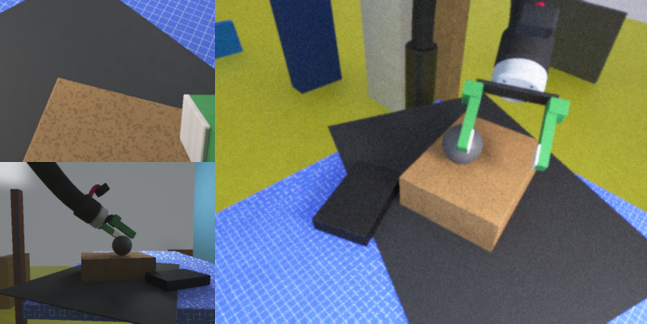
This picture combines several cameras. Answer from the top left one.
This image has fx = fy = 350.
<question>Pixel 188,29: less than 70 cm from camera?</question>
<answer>yep</answer>
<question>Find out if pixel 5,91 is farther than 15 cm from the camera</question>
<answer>yep</answer>
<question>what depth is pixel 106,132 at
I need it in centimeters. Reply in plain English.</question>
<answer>The camera sees pixel 106,132 at a depth of 20.1 cm.</answer>
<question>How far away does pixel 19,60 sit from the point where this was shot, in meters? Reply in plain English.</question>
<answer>The estimated depth of pixel 19,60 from the camera is 0.297 m.</answer>
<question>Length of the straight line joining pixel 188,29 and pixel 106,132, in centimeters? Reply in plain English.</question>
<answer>Pixel 188,29 and pixel 106,132 sit about 17.5 cm from each other.</answer>
